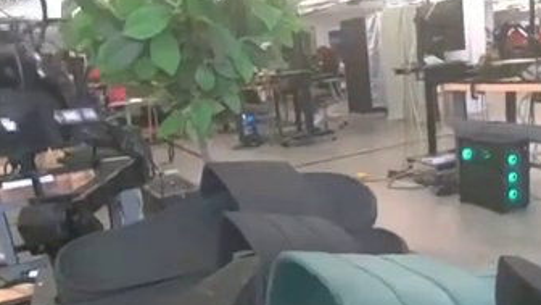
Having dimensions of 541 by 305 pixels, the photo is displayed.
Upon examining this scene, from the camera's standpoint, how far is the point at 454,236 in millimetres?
3123

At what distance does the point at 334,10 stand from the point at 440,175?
1971 millimetres

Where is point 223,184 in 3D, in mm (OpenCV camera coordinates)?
(-36, 26, 417)

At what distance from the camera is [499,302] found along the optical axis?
0.10 meters

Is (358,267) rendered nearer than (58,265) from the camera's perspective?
Yes

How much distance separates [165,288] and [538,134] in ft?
11.29

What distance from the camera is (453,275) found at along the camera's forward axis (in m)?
0.22

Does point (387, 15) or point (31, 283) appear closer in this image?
point (31, 283)

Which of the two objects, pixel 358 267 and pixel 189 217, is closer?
pixel 358 267

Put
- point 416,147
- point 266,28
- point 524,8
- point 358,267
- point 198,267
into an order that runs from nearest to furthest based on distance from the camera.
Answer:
point 358,267 < point 198,267 < point 266,28 < point 524,8 < point 416,147

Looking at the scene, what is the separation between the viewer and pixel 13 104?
0.58 metres

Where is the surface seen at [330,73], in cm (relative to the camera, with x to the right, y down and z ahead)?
(59.1, -74.8, 510.8)

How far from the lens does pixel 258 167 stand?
41.5cm

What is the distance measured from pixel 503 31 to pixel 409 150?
4.647 ft

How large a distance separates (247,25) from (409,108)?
14.601 feet

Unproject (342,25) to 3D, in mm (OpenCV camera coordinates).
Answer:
(690, -1192, 5064)

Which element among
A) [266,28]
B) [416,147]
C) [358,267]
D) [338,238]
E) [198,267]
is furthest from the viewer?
[416,147]

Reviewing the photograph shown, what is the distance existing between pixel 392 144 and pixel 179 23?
4.48m

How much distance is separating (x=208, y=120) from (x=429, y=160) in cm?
403.0

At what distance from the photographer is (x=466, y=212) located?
11.534 ft

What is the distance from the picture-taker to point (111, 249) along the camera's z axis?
15.44 inches

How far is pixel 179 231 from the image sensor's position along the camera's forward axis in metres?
0.40

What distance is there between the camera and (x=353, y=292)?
199 millimetres
